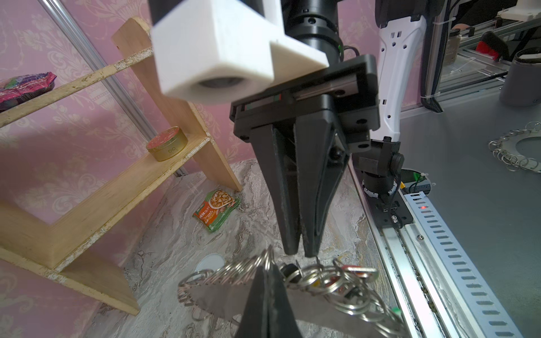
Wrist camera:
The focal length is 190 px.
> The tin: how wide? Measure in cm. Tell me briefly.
roughly 9.3 cm
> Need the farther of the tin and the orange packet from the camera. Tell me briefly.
It would be the orange packet.
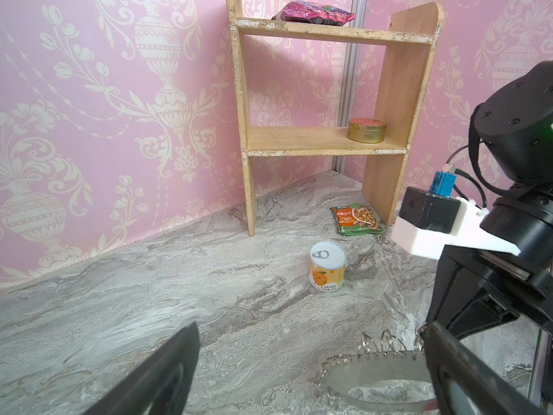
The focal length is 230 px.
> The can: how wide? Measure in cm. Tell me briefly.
roughly 6.9 cm
